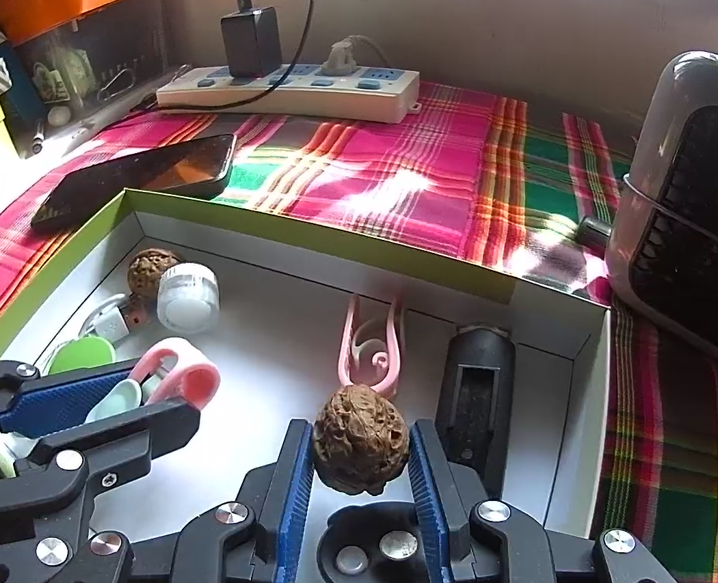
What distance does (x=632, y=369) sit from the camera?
16.0 cm

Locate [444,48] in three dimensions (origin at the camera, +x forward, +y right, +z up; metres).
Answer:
(0.395, 0.092, 0.265)

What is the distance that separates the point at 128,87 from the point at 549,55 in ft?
1.684

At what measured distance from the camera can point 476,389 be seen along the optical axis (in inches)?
5.14

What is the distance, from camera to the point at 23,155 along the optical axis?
363 millimetres

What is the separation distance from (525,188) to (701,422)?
0.586 feet

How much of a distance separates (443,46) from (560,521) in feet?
1.457

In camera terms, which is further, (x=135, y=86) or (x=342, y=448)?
(x=135, y=86)

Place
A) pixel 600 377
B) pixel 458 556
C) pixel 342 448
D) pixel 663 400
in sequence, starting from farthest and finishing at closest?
pixel 663 400
pixel 600 377
pixel 342 448
pixel 458 556

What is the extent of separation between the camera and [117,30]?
15.69 inches

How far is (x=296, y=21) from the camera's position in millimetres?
432

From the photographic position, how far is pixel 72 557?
53 millimetres

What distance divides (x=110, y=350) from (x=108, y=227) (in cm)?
9.3

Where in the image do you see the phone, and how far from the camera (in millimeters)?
[141,180], 258 millimeters

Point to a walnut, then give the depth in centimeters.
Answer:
(360, 448), 9.8 centimeters

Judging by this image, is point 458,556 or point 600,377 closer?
point 458,556

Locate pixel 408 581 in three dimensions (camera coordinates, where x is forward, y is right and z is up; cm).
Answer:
(9.1, 1.3, -7.5)

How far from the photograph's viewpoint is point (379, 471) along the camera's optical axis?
99 mm

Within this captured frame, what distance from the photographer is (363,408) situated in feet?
0.344
